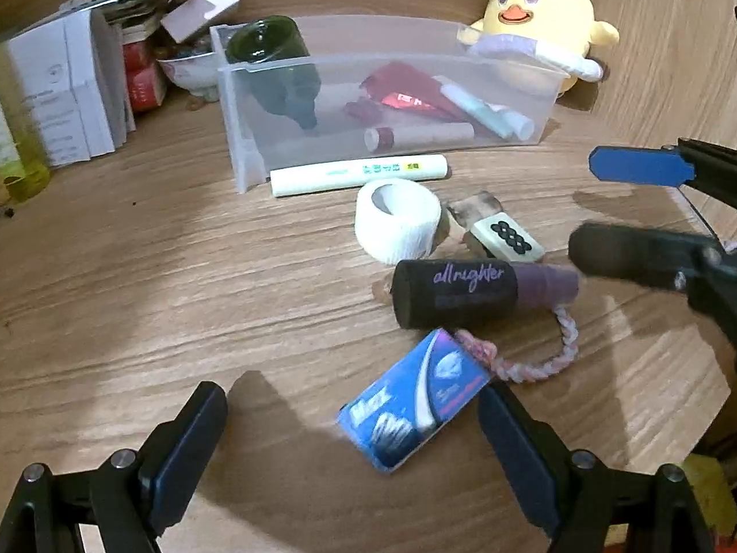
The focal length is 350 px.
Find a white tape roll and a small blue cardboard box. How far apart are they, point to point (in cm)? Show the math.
White tape roll: pixel (396, 221), depth ≈ 14.8 cm
Small blue cardboard box: pixel (422, 392), depth ≈ 10.6 cm
Offset in the image plane ≈ 6.2 cm
Depth offset = 14.8 - 10.6 = 4.2 cm
Straight-line distance = √(offset in the image plane² + depth offset²) = √(6.2² + 4.2²) = 7.5 cm
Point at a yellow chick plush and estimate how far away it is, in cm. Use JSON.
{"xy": [565, 26], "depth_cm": 25.1}
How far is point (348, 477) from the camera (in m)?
0.107
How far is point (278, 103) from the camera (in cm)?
16.2
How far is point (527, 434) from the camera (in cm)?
7.9
